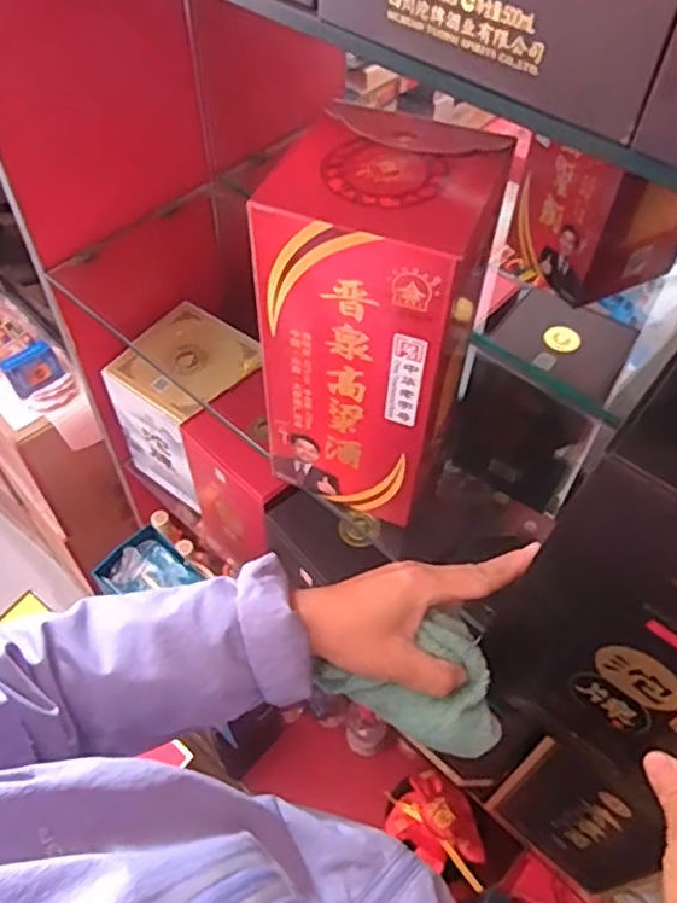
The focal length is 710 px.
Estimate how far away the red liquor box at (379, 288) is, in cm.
50.7
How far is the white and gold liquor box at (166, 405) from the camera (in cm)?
99.0
